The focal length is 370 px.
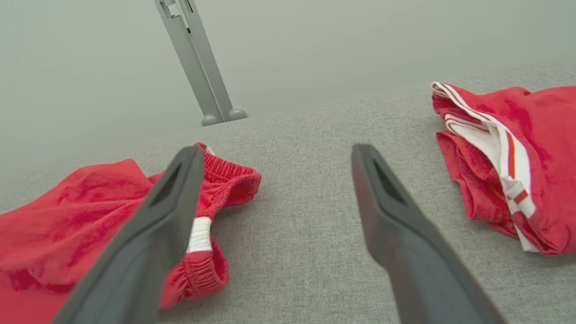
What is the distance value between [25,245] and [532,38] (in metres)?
0.858

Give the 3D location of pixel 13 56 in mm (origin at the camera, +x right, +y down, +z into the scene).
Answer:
(-624, -239, 783)

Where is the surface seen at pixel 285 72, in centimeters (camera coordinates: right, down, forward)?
(-0.5, -19.0, 77.9)

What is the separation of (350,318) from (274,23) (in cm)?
61.9

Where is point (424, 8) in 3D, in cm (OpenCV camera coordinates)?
(25.8, -28.9, 69.5)

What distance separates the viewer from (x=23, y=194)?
0.455 m

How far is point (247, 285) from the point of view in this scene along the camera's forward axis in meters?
0.259

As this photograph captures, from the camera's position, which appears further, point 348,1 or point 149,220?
point 348,1

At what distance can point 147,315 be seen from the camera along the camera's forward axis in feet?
0.231

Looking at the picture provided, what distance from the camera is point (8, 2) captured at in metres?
0.717

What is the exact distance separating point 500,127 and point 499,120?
0.078ft

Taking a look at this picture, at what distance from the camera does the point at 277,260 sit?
0.269 meters

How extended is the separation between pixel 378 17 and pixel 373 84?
0.454ft

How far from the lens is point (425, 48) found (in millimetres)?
738

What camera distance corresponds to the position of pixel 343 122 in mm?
407

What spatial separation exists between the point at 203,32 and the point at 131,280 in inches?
29.29

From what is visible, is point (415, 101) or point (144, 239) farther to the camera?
point (415, 101)

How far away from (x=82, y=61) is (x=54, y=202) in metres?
0.580

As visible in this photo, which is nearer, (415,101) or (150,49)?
(415,101)

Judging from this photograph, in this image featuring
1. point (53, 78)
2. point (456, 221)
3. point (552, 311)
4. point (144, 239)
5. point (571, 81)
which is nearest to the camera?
point (144, 239)

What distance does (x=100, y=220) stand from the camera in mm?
282

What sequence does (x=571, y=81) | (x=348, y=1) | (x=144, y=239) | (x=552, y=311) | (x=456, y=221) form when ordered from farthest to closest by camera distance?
(x=348, y=1)
(x=571, y=81)
(x=456, y=221)
(x=552, y=311)
(x=144, y=239)

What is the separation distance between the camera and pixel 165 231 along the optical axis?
81 mm
